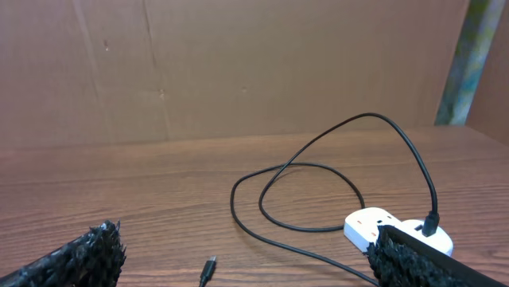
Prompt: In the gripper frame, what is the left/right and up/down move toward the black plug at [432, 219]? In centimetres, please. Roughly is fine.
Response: 18 centimetres to the right, then 10 centimetres down.

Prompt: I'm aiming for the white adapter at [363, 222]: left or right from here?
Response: Right.

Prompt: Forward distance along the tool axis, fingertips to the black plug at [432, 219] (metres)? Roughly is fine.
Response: Around 0.13 metres.

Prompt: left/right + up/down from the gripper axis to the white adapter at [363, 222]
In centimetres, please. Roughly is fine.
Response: 14 centimetres to the right, then 16 centimetres down.

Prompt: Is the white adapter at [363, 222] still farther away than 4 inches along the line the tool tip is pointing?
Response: Yep.

